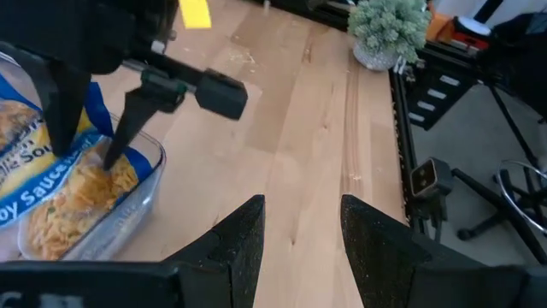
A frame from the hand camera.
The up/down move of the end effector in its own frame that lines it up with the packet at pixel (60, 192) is 0.032 meters down.
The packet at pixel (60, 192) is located 0.179 meters from the end effector's fingertips.
